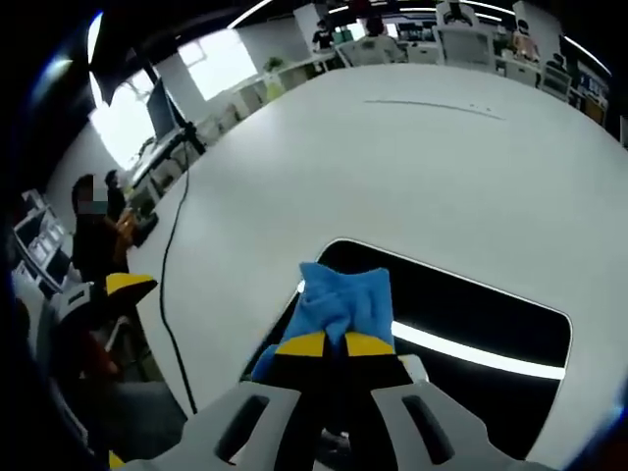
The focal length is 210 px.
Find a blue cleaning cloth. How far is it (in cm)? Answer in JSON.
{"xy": [339, 303], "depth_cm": 11.3}
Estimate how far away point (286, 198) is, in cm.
24.5
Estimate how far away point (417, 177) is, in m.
0.201
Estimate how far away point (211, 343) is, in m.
0.160
